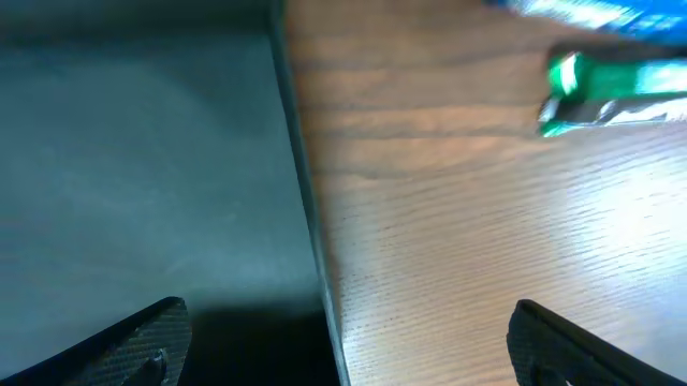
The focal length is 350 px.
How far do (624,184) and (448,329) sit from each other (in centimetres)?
14.1

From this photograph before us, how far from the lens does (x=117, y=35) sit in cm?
13.1

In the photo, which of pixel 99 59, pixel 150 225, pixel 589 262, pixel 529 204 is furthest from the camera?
pixel 589 262

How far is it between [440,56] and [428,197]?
0.071 m

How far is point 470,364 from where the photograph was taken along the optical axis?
24.3 centimetres

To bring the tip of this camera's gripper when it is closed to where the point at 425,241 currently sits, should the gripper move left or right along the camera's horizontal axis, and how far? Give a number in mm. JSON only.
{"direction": "right", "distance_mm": 45}

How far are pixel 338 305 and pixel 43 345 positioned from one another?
14.9 cm

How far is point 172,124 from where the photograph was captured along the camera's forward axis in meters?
0.144

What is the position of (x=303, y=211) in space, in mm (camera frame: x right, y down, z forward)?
(-21, 9, 172)

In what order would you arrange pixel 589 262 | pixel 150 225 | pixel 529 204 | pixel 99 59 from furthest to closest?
pixel 589 262, pixel 529 204, pixel 150 225, pixel 99 59

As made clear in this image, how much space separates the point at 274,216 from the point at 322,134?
4.6 centimetres

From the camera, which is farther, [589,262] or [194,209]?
[589,262]

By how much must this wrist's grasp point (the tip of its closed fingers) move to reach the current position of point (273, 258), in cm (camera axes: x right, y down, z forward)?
(-3.6, 0.0, 8.2)

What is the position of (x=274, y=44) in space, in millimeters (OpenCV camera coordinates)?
(-30, -62, 143)

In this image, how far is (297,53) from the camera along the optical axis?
0.148 metres

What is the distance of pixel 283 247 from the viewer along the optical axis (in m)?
0.176

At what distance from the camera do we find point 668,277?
252 millimetres

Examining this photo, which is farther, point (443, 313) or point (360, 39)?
point (443, 313)

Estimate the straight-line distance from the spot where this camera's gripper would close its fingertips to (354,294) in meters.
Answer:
0.107

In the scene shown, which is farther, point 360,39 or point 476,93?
point 476,93

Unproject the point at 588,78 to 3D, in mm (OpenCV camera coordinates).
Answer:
(115, -54, 164)

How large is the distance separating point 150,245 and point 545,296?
241 millimetres

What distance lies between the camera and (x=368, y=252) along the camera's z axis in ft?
0.629

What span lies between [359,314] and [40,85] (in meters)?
0.183

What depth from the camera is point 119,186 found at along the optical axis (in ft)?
0.489

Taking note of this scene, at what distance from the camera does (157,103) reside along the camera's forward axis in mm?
140

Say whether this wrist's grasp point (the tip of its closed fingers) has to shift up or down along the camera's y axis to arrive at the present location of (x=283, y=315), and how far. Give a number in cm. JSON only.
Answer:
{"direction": "down", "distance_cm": 3.4}
